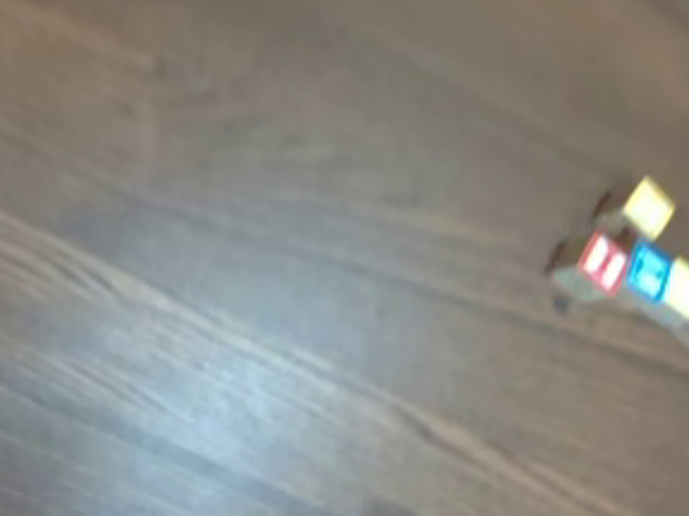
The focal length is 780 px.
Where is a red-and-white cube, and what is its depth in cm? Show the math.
Position in the image: (586, 272)
Edges: (561, 244), (618, 289)
Size in the image = √((618 - 561)² + (289 - 244)²) = 73 px
Real size ≈ 4.3 cm
Depth = focal length × real size / size in the image = 780 × 4.3 / 73 = 45.9 cm
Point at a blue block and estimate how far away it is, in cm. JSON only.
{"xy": [651, 262], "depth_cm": 50.0}
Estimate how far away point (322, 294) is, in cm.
45.4
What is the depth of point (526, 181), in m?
0.526
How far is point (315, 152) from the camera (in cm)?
48.2
